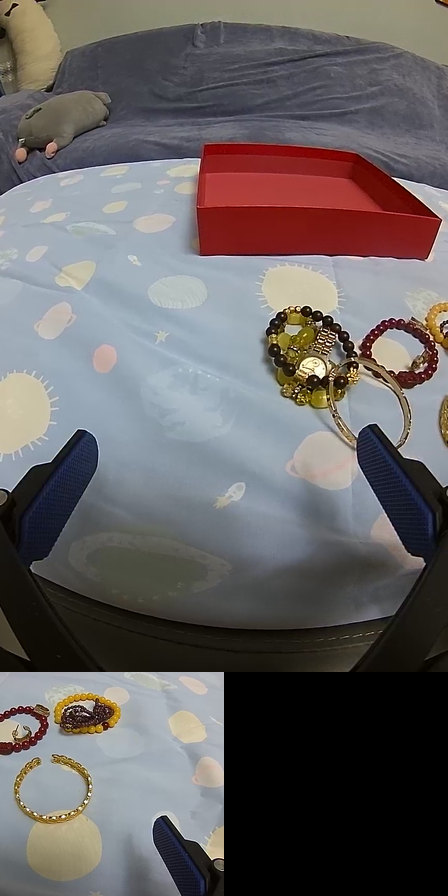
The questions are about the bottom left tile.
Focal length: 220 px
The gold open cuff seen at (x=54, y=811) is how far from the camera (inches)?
6.1 inches from the camera.

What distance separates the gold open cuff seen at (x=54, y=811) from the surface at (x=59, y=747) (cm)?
Estimated: 6.1 centimetres.

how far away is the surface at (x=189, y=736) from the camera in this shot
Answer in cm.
Estimated at 22.0 centimetres.

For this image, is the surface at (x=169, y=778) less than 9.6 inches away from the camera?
yep

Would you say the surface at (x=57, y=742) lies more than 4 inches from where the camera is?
yep

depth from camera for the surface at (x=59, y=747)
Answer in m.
0.184 metres, roughly.

